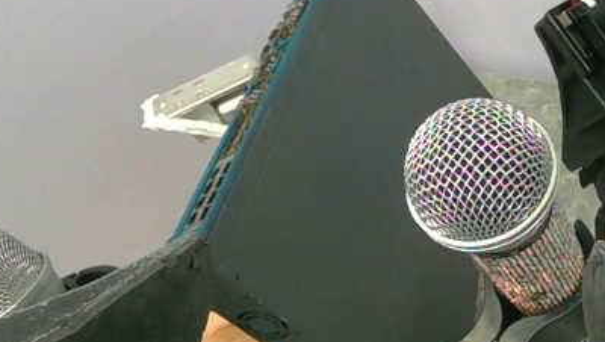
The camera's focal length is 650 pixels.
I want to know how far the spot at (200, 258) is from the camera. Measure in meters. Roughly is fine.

0.15 m

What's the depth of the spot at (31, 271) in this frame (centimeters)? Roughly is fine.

33 cm

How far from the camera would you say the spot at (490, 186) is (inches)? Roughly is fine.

8 in

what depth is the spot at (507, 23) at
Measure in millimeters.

882 mm

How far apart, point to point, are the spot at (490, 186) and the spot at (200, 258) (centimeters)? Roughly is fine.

10 cm

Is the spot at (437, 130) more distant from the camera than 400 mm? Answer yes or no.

no

